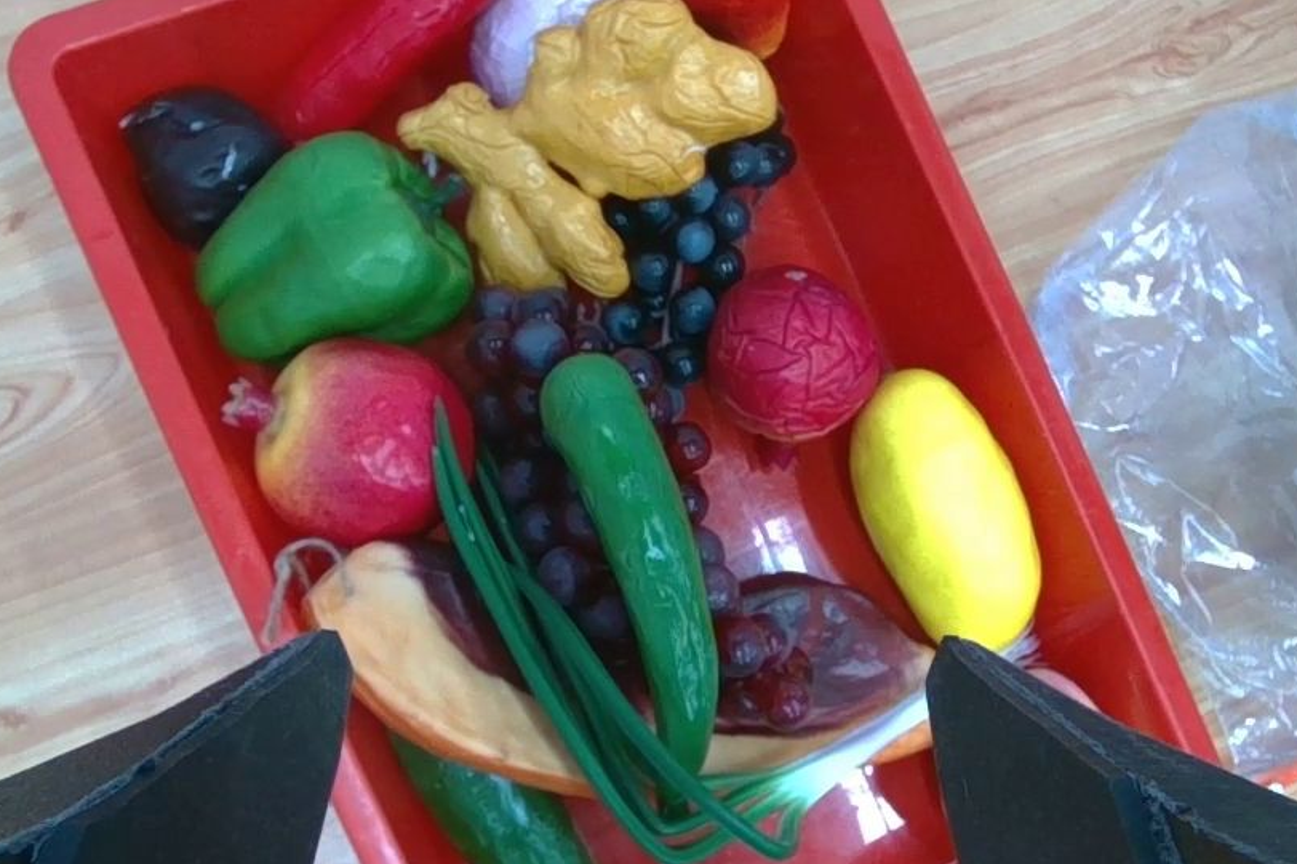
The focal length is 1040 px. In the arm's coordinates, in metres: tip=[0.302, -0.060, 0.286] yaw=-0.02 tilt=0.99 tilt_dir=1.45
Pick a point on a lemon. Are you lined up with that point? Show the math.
Lemon: pixel (929, 469)
Spot straight below the gripper: (547, 655)
Offset right in the image ≈ 0.141 m
Offset up in the image ≈ 0.070 m
Image right, in the arm's axes = (cos(yaw), sin(yaw)) = (cos(-0.02), sin(-0.02)) = (1.000, -0.020)
Image up, in the arm's axes = (-sin(yaw), cos(yaw)) = (0.020, 1.000)
Move = offset right · image right + offset up · image up = 0.141 · (1.000, -0.020) + 0.070 · (0.020, 1.000) = (0.142, 0.067) m
Goal = tip + move = (0.302, -0.060) + (0.142, 0.067) = (0.444, 0.007) m
Distance to move = √(0.142² + 0.067²) = 0.157 m
Lined up (within 0.02 m)? 0.157 ≥ 0.02, so no
